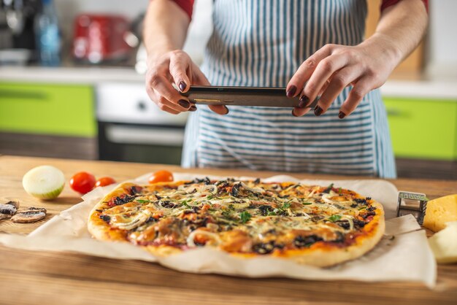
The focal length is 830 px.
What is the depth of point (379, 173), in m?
1.182
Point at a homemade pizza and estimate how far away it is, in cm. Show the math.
Location: (242, 219)
Endpoints: (90, 213), (384, 226)
Apparent size = √((384 − 90)² + (226 − 213)²) = 294 px
Actual size ≈ 31.6 cm
Distance from the camera = focal length × actual size ÷ apparent size = 830 × 31.6 ÷ 294 = 89.2 cm
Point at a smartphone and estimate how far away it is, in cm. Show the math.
Location: (242, 96)
Endpoints: (181, 93), (317, 101)
Apparent size = √((317 − 181)² + (101 − 93)²) = 136 px
Actual size ≈ 15.0 cm
Distance from the camera = focal length × actual size ÷ apparent size = 830 × 15.0 ÷ 136 = 91.5 cm
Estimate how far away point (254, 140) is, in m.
1.190
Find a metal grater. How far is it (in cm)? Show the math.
Location: (412, 205)
Endpoints: (398, 199), (425, 211)
Apparent size = √((425 − 398)² + (211 − 199)²) = 30 px
Actual size ≈ 3.3 cm
Distance from the camera = focal length × actual size ÷ apparent size = 830 × 3.3 ÷ 30 = 91.3 cm
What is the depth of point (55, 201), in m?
1.017
